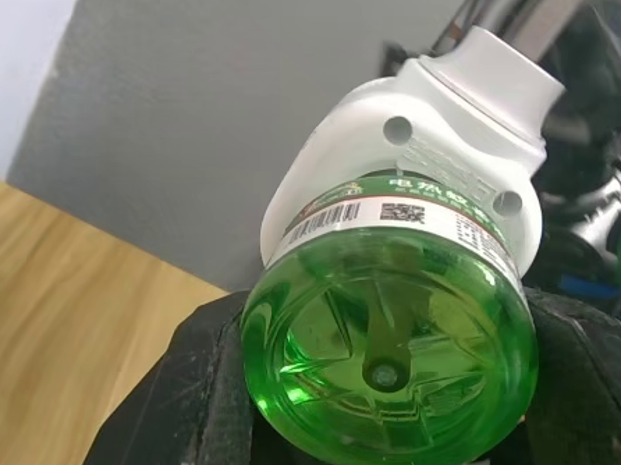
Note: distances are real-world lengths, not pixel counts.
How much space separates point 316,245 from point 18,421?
348 mm

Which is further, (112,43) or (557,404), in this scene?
(112,43)

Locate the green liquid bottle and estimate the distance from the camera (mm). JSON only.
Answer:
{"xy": [386, 359], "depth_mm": 85}

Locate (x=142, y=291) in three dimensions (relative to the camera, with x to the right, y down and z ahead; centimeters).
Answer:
(-15.8, 5.6, 52.3)

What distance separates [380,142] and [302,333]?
4.5 centimetres

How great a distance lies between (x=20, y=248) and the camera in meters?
0.485

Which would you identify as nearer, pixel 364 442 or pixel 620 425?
pixel 620 425

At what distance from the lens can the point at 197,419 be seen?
0.062 m

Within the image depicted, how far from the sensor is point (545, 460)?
80mm

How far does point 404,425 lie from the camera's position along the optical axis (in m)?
0.088

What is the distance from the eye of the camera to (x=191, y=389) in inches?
2.64

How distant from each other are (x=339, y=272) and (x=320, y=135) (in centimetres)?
4.5

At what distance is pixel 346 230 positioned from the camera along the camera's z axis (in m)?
0.079

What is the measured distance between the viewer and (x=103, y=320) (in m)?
0.462

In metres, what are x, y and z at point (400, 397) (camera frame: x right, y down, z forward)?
(0.015, 0.027, 0.087)

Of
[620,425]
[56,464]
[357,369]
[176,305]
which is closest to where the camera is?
[620,425]

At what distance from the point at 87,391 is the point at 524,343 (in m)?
0.381

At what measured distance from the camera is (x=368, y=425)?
8.9 centimetres
